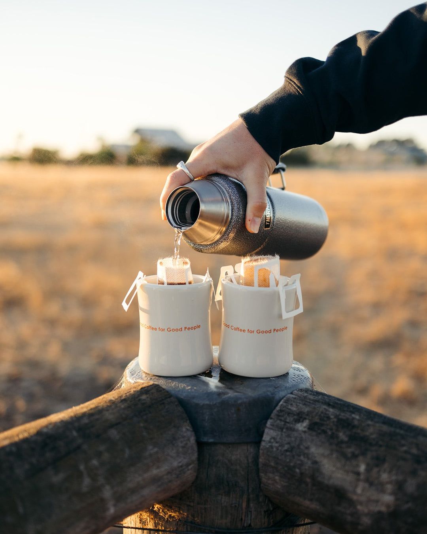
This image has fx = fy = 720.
From one end to the other, the mug rim seen at <162, 285> is roughly 0.083 m.
Judging from the image, the metal bracket on post seen at <225, 399> is about 0.200 m long.
The mug rim seen at <162, 285> sits 0.795 m from the camera.
From where the picture was taken, the silver thermos flask seen at <226, 219> is about 0.856 m away.
